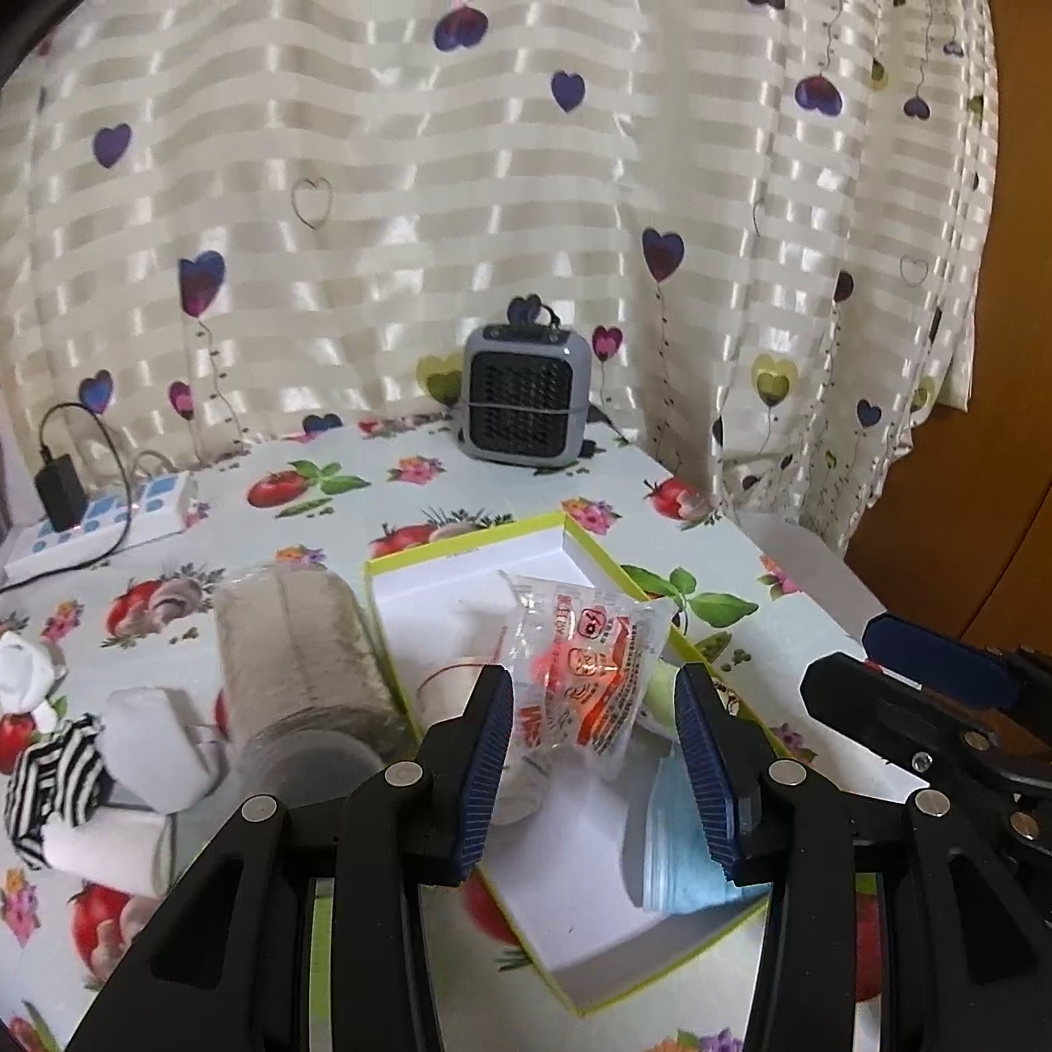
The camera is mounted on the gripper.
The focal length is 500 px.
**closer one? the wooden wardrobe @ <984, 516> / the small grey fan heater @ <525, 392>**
the small grey fan heater

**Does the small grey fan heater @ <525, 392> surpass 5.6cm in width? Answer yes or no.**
yes

